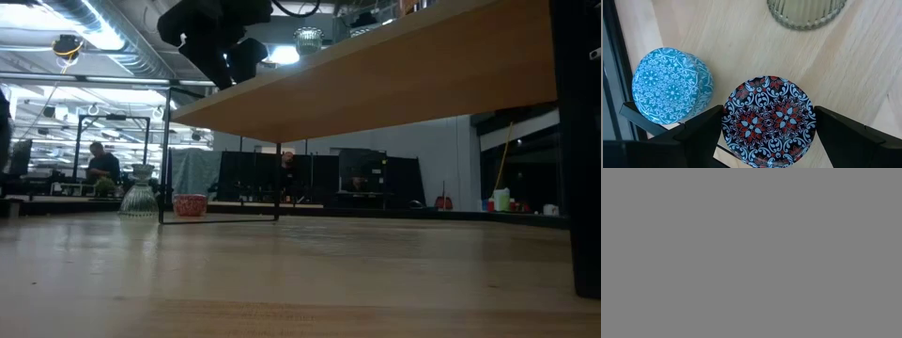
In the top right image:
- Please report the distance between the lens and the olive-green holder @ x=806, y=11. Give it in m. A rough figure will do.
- 0.13 meters.
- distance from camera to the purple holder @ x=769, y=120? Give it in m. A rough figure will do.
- 0.10 meters.
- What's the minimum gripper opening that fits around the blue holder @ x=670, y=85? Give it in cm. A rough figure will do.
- 7 centimeters.
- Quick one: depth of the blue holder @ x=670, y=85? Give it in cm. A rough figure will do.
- 12 centimeters.
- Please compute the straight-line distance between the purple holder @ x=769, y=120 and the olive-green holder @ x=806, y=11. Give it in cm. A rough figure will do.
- 10 centimeters.
